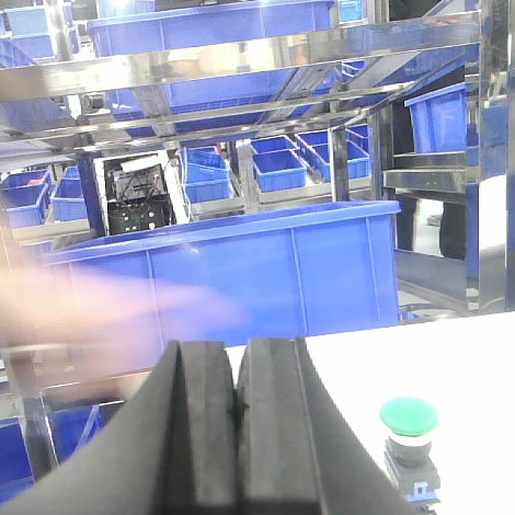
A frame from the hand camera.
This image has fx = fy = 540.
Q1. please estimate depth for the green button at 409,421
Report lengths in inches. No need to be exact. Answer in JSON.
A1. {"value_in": 14}

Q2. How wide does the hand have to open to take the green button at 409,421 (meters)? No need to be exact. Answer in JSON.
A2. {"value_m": 0.04}

